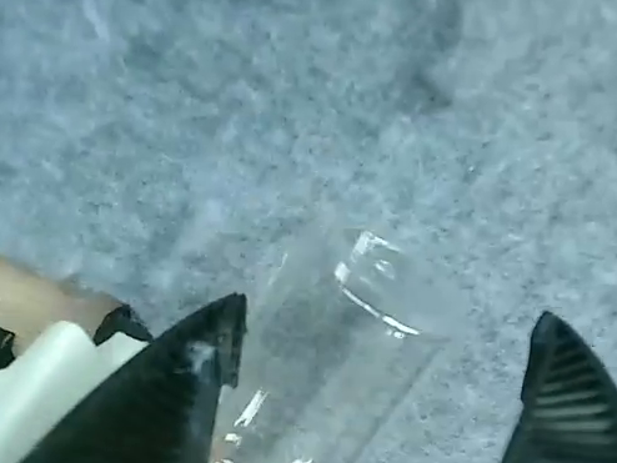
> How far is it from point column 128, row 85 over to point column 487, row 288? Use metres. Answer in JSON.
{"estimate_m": 0.13}
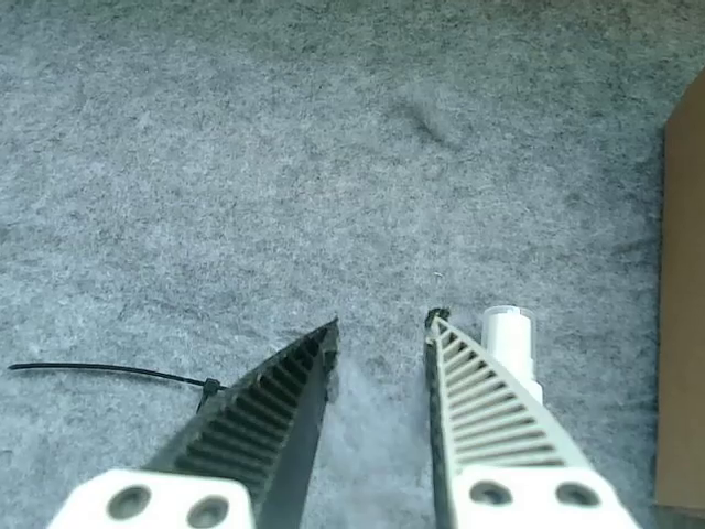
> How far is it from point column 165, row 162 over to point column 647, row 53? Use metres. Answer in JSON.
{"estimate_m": 0.22}
